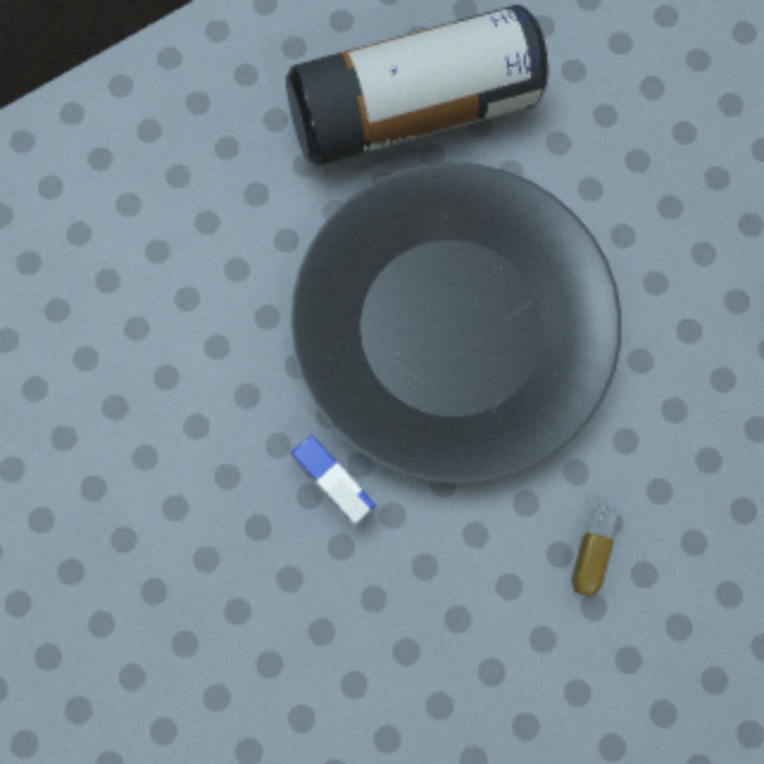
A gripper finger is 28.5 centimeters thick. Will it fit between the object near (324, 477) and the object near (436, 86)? no
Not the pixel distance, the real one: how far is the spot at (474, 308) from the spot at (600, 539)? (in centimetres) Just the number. 14.1
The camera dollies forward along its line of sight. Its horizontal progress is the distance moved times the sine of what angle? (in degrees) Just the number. 14
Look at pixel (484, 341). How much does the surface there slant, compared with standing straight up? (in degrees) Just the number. 90
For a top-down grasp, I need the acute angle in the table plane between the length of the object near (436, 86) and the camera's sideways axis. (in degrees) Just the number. 17
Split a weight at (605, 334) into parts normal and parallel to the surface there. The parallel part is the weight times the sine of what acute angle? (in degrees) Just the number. 23
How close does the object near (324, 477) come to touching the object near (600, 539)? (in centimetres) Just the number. 11.0
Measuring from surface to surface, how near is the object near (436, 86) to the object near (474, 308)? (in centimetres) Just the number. 1.5
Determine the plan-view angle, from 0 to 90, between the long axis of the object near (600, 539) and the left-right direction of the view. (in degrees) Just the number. 74
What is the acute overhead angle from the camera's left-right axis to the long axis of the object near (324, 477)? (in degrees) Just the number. 47
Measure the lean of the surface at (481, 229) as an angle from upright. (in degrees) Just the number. 66
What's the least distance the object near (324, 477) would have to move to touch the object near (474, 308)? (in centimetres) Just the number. 1.0
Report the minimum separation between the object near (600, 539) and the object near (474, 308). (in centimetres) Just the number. 3.7
